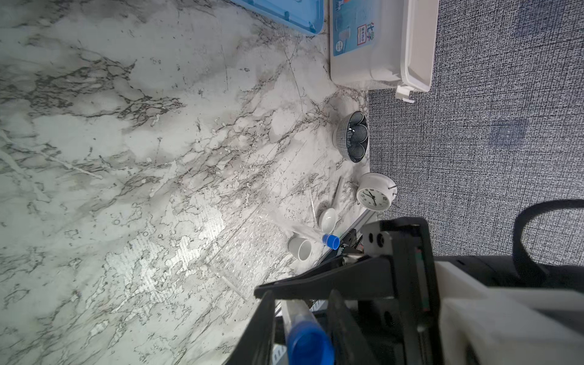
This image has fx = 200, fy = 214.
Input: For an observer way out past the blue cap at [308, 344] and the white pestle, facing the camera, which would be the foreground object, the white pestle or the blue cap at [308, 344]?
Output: the white pestle
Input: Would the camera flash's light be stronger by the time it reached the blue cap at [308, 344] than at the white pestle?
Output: yes
